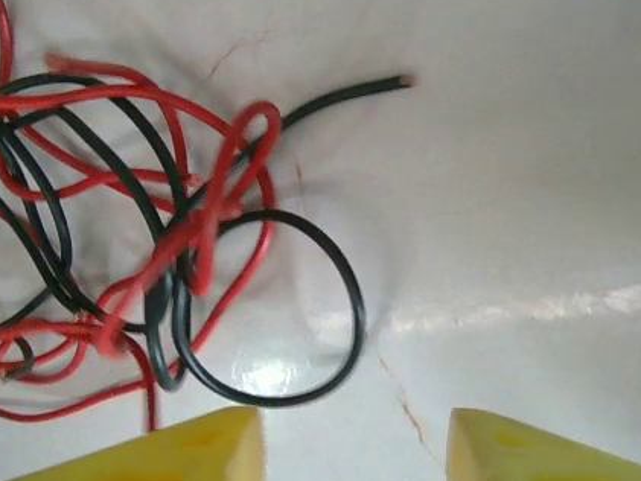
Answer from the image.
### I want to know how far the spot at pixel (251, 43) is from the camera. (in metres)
About 0.147 m.

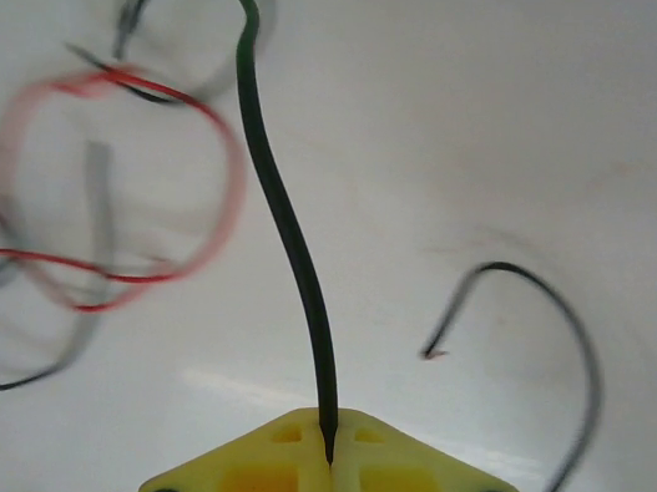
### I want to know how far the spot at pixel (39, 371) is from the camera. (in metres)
About 0.267 m.

